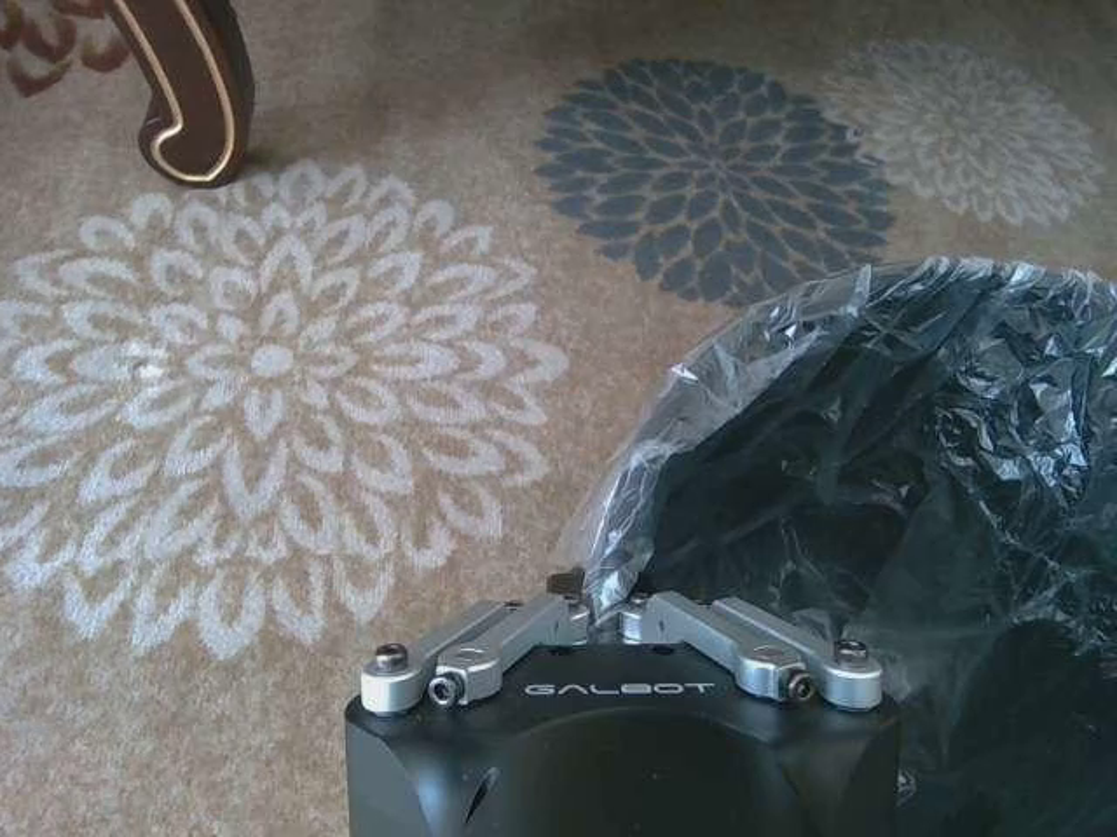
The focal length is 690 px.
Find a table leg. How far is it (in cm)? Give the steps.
Position in the image: (185, 96)
Endpoints: (152, 95), (252, 71)
Size in pixels = sqrt((252 - 152)**2 + (95 - 71)**2) = 103 px
Physical size ~ 7.8 cm
Depth = focal length * physical size / size in pixels = 690 * 7.8 / 103 = 52.3 cm
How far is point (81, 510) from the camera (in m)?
0.46
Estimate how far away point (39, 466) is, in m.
0.47
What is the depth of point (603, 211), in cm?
65.5
